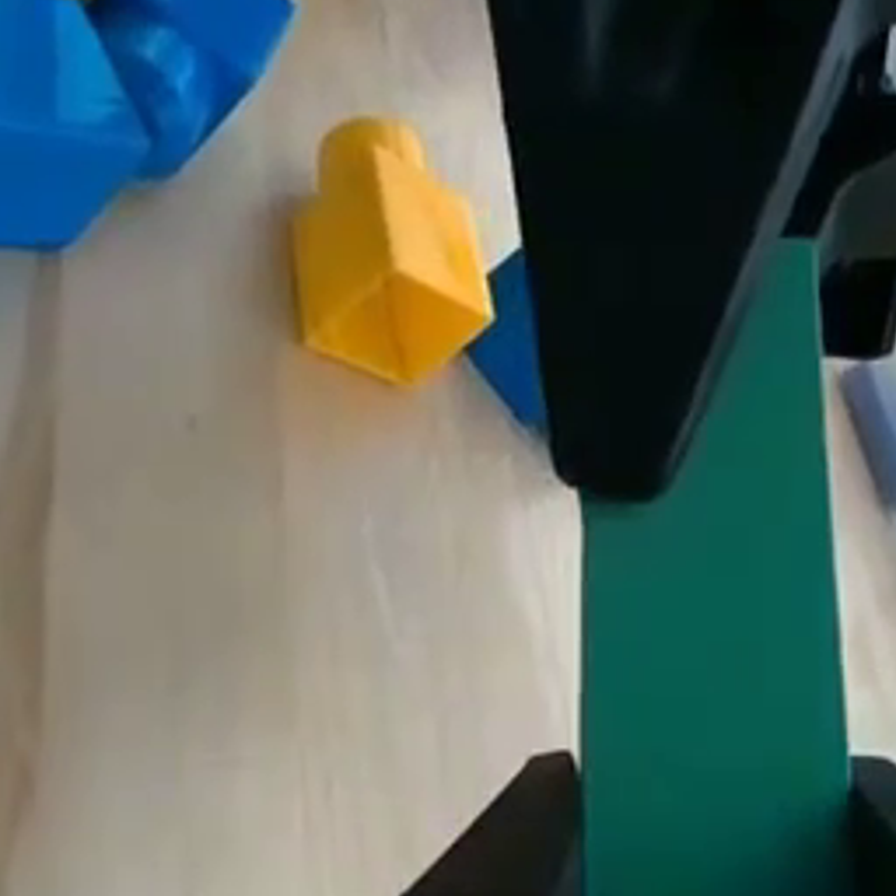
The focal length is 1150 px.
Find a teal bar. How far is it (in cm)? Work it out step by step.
Location: (715, 754)
Opposite edges: (586, 598), (834, 598)
Size in pixels = 834 - 586 = 248 px
True size ≈ 2.3 cm
Distance from the camera = focal length * true size / size in pixels = 1150 * 2.3 / 248 = 10.7 cm
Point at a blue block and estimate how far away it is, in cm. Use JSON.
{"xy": [194, 19], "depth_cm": 22.1}
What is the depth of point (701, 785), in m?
0.099
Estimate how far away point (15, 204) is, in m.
0.190
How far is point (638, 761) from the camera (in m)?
0.100
